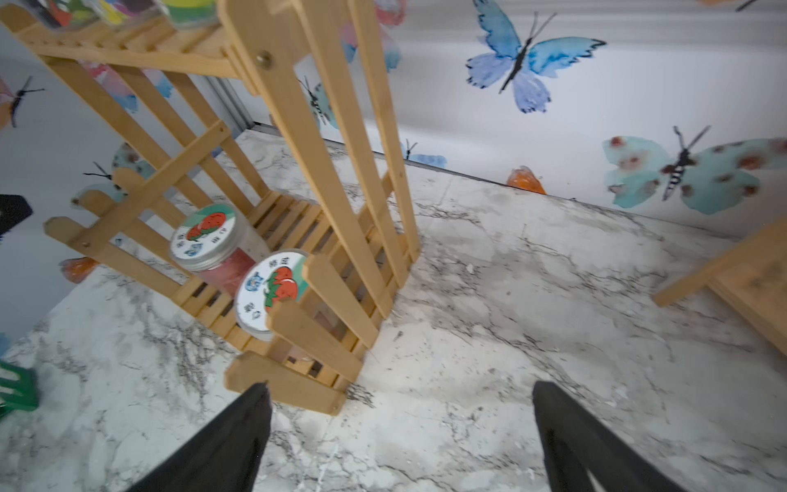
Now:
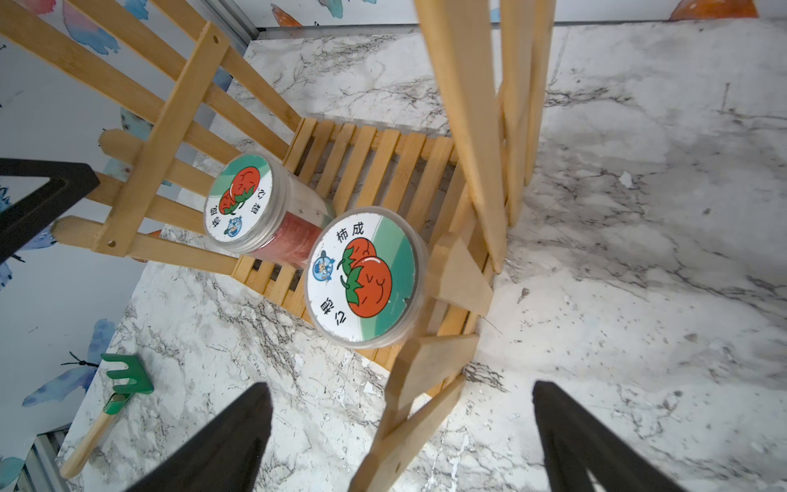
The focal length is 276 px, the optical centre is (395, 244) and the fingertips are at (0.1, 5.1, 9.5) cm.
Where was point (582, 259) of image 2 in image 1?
[438, 315]
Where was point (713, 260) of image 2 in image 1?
[508, 322]
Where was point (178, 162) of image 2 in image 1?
[163, 199]
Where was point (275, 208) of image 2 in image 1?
[230, 242]
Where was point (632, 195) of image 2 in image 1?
[472, 278]
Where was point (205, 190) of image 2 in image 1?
[177, 223]
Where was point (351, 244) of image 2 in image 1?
[277, 270]
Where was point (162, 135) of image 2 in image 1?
[159, 178]
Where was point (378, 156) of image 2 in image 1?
[319, 226]
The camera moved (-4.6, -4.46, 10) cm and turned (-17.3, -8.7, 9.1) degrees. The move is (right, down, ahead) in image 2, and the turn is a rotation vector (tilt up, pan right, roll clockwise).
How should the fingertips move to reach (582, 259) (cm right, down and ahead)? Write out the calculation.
Same point in image 1: (438, 315)
Lens distortion: small
With the camera's turn undone = (438, 315) rotated by (17.3, 8.7, -9.1) degrees = (485, 220)
Disparity in x = 485 - 582 = -97 px
Pixels from centre = 485 - 395 = 90 px
Depth = (focal length × move right - pixels from centre × move ahead) / disparity = (276 × (-4.6) - 90 × 10) / (-97) = (-1269.6 - 900) / (-97) = -2169.6 / (-97) = 22.4 cm
Right of the camera = (x - centre x) × depth / focal length = (582 - 395) × 22.4 / 276 = 15.2 cm
Down from the camera = (y - centre y) × depth / focal length = (259 - 244) × 22.4 / 276 = 1.2 cm
From the fingertips = (right, down, depth) - fingertips = (15.2, 1.2, 22.4) - (0.1, 5.1, 9.5) = (15.1, -3.9, 12.9) cm
Between the fingers? no
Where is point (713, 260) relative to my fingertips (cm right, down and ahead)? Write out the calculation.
Same point in image 1: (508, 322)
Lens distortion: small
With the camera's turn undone = (508, 322) rotated by (17.3, 8.7, -9.1) degrees = (561, 217)
Disparity in x = 561 - 713 = -152 px
Pixels from centre = 561 - 395 = 166 px
Depth = (focal length × move right - pixels from centre × move ahead) / disparity = (276 × (-4.6) - 166 × 10) / (-152) = (-1269.6 - 1660) / (-152) = -2929.6 / (-152) = 19.3 cm
Right of the camera ≈ 22.4 cm
Down from the camera ≈ 1.1 cm
From the fingertips = (right, down, depth) - fingertips = (22.4, 1.1, 19.3) - (0.1, 5.1, 9.5) = (22.3, -4.0, 9.8) cm
Between the fingers? no
